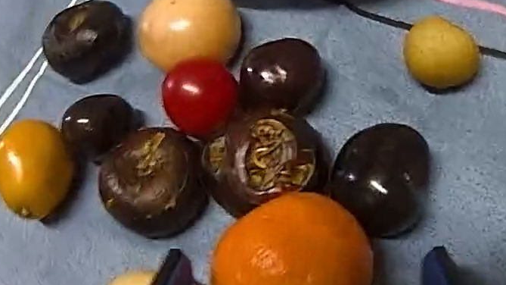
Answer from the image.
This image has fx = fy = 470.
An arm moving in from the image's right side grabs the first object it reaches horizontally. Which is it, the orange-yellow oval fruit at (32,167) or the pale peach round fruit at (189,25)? the pale peach round fruit
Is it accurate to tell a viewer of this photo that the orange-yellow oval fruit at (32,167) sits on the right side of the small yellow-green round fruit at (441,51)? no
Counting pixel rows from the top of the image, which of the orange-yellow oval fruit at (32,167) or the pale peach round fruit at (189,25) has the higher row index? the orange-yellow oval fruit
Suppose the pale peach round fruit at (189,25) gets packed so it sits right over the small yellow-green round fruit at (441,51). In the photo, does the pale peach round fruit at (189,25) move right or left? right
